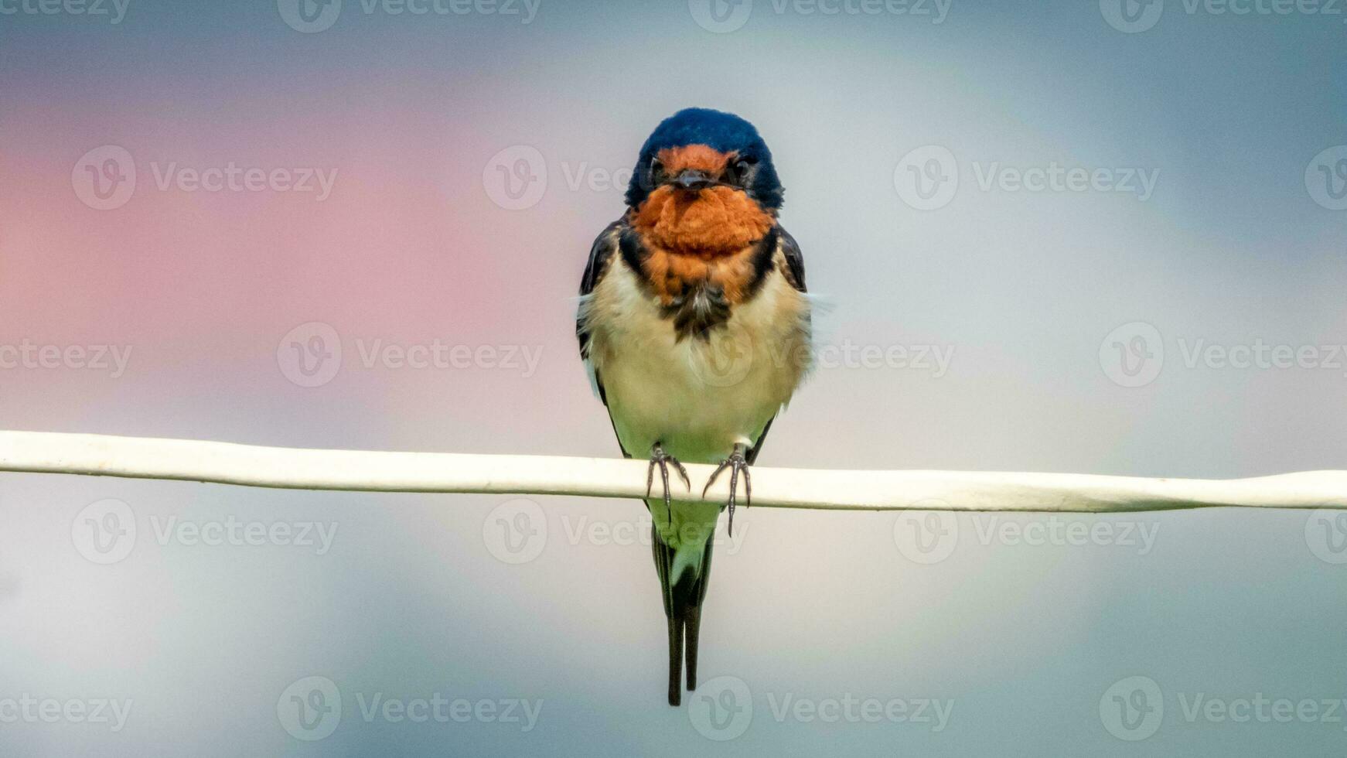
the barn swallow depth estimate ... 0.39 m
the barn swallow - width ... 0.05 m
